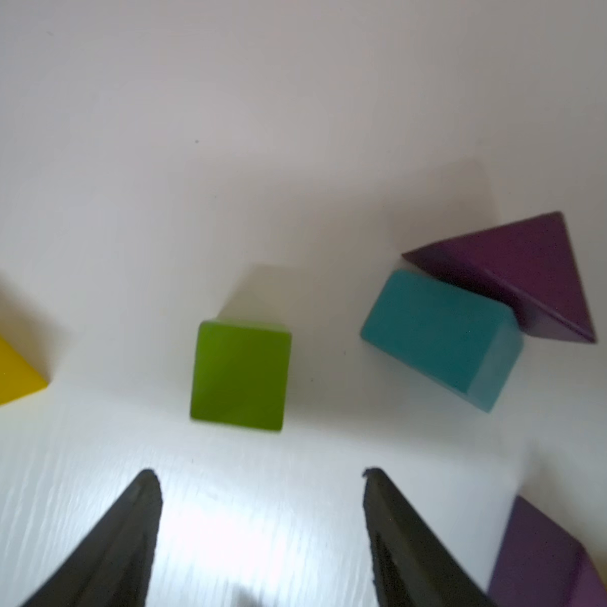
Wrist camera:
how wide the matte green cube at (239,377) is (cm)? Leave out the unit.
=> 3.0
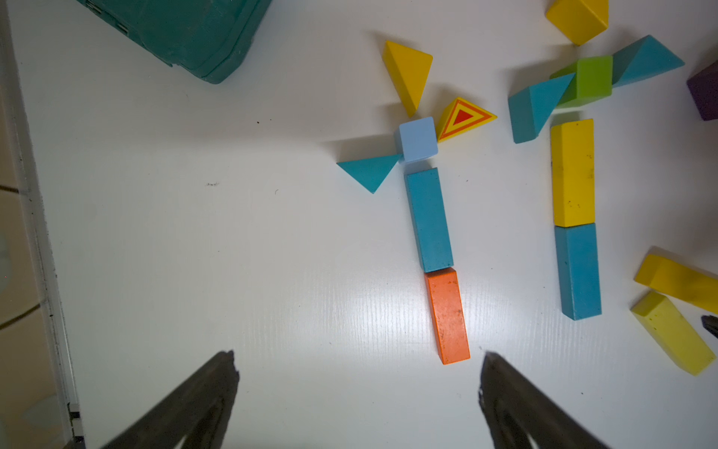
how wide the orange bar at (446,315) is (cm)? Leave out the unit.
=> 3.1
